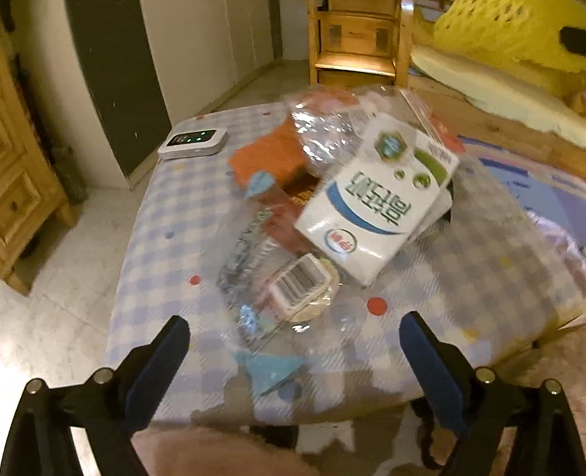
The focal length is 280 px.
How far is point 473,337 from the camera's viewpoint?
0.165m

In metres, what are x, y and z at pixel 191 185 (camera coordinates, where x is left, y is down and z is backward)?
(0.119, -0.062, -0.309)

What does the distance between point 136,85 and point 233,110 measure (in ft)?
2.727

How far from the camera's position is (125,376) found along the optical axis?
65 mm

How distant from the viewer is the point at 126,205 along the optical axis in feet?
3.294

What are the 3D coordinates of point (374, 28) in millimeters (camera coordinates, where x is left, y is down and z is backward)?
(-469, -1224, -1224)

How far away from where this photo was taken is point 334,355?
17.1cm

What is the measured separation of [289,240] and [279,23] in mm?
2823

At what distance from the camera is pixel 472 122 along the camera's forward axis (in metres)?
1.131

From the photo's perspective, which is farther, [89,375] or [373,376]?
[89,375]

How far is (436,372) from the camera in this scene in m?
0.073

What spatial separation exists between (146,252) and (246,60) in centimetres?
205.5

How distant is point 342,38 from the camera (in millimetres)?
1326

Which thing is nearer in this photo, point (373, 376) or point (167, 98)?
point (373, 376)

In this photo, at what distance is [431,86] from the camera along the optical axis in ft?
3.572

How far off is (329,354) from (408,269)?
0.096 meters

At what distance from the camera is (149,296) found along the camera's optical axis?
0.209 meters

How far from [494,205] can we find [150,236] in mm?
380

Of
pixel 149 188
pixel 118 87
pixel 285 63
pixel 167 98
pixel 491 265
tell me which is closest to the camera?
pixel 491 265

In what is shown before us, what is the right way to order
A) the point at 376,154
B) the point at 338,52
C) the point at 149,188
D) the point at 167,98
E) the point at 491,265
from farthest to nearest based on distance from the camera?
the point at 338,52
the point at 167,98
the point at 149,188
the point at 491,265
the point at 376,154

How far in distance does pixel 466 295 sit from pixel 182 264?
0.241 m

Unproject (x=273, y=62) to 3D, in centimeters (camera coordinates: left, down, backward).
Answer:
(18.2, -165.3, -223.3)
